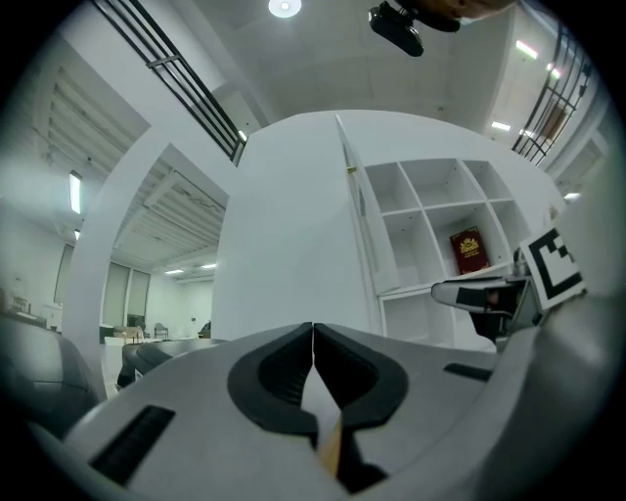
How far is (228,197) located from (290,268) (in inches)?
41.63

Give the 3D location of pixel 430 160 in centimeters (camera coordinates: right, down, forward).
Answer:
(63.7, -47.5, 58.5)

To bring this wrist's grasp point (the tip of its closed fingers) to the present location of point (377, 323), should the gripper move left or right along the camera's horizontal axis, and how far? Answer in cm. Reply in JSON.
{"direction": "right", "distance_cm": 22.0}

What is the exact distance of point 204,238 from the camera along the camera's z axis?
2.250 meters

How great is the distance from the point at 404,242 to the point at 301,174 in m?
0.889

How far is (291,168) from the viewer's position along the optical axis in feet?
3.799

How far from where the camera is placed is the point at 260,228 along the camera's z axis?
40.94 inches

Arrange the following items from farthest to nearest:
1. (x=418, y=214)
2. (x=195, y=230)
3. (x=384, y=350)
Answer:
(x=195, y=230) → (x=418, y=214) → (x=384, y=350)

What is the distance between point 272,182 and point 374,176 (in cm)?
83.4

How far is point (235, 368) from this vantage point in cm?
5.0

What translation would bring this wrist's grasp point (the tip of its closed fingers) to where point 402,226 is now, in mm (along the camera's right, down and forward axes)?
(434, -168, 534)

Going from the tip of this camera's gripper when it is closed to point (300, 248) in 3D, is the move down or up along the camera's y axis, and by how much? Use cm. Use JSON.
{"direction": "up", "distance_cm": 6.6}

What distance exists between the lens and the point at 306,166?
3.652 feet

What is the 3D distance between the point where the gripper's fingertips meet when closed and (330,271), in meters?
0.692

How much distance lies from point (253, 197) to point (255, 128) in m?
2.934

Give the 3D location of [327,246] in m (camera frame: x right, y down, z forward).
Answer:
(0.092, -0.023, 0.845)

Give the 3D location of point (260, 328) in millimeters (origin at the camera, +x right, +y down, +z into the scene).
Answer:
(-302, 468, 796)

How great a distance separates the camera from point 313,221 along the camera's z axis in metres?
0.924

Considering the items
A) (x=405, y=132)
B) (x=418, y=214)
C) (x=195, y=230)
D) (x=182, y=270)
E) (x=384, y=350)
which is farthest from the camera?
(x=182, y=270)

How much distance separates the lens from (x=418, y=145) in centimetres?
86.8

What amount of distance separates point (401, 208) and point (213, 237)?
105.35 inches

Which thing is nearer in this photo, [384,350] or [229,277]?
[384,350]

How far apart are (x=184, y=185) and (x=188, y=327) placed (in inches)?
191.73

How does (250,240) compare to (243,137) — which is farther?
(243,137)

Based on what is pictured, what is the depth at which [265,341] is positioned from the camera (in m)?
0.075

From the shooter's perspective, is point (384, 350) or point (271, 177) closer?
point (384, 350)

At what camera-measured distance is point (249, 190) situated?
123.9 cm
